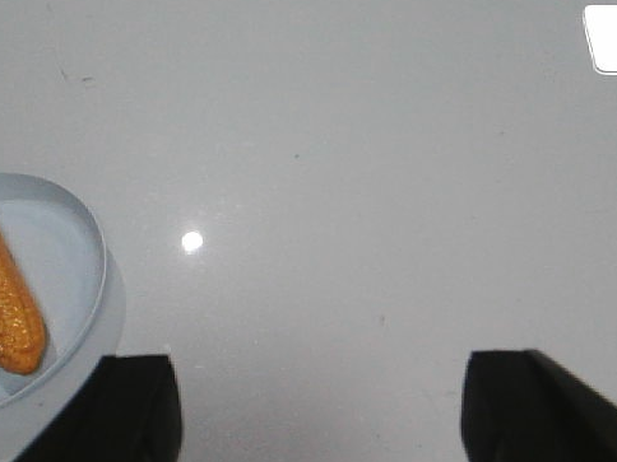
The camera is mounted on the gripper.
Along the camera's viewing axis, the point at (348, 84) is 53 cm out.
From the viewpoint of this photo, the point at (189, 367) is 40 cm away.
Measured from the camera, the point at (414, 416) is 38 cm away.
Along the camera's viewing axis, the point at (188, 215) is 46 cm out.
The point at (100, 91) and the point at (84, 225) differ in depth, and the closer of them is the point at (84, 225).
